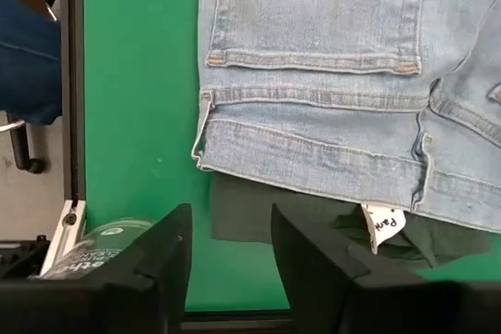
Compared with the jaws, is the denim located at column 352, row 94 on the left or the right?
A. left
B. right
B. right

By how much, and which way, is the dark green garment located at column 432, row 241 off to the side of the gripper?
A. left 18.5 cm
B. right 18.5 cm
B. right 18.5 cm

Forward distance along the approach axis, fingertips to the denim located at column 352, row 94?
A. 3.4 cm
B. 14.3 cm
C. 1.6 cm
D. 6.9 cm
B. 14.3 cm

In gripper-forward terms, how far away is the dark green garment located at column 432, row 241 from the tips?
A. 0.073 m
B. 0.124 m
B. 0.124 m

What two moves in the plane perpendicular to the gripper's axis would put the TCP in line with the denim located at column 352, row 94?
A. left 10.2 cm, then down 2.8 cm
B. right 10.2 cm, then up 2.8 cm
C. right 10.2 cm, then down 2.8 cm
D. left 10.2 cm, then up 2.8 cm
B. right 10.2 cm, then up 2.8 cm

